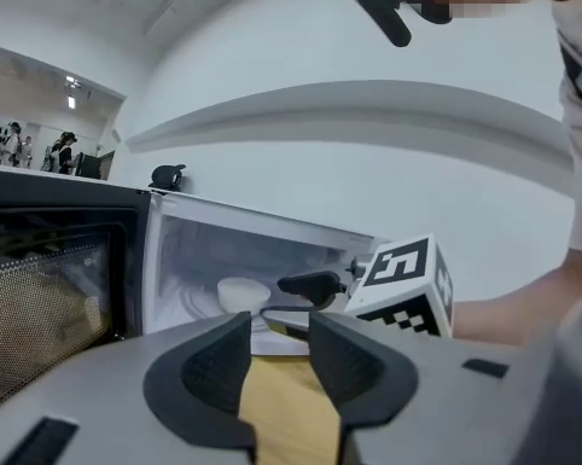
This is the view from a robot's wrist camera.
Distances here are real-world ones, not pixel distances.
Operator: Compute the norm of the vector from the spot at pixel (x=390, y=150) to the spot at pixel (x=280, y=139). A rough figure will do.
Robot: 495 mm
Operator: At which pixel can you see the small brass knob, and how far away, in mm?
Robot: The camera can't see the small brass knob from here.
